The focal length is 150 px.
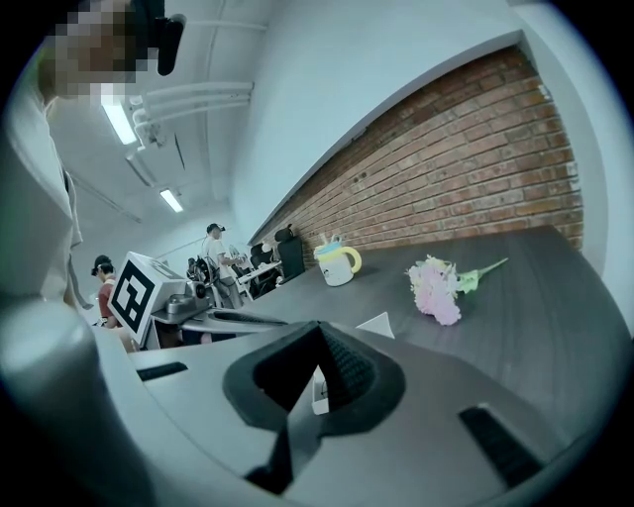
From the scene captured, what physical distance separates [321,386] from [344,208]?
3.493 ft

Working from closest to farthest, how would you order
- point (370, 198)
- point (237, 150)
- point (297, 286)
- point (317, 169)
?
point (297, 286)
point (370, 198)
point (317, 169)
point (237, 150)

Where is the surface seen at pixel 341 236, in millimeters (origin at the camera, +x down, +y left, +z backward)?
(-115, -184, -1231)

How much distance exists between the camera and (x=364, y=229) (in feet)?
3.356

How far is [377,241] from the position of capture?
0.967 metres

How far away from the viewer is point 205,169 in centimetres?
254.9

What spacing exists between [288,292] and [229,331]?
0.626 m

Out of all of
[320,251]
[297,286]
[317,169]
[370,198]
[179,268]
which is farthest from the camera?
[179,268]

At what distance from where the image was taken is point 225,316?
16.0 centimetres

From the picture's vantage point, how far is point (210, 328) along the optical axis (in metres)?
0.113

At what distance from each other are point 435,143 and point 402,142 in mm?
163

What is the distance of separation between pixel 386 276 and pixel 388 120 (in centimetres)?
78.2

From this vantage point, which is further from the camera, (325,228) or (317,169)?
(325,228)

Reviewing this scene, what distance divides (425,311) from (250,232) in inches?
137.29

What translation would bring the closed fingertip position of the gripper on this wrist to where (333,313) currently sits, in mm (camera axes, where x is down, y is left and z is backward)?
(127, -47, -298)

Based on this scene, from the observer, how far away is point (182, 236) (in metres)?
3.314

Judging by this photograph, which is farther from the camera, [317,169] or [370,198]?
[317,169]

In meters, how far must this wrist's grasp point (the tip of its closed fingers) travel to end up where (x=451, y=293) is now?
0.238

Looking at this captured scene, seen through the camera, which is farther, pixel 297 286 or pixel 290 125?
pixel 290 125

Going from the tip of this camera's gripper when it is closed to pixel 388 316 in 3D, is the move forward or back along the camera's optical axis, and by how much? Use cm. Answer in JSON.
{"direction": "forward", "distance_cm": 19.4}

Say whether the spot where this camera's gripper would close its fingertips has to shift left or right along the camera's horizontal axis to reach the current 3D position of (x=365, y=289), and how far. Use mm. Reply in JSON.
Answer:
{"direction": "right", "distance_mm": 155}

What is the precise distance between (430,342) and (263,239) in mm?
3271

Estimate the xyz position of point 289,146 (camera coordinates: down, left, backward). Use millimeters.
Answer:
(-853, 240, -1074)

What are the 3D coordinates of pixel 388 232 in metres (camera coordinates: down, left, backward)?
(-0.111, -0.434, -0.880)

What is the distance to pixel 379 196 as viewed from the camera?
833 mm

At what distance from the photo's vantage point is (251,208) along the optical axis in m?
2.476

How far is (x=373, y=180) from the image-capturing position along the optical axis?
0.821 meters
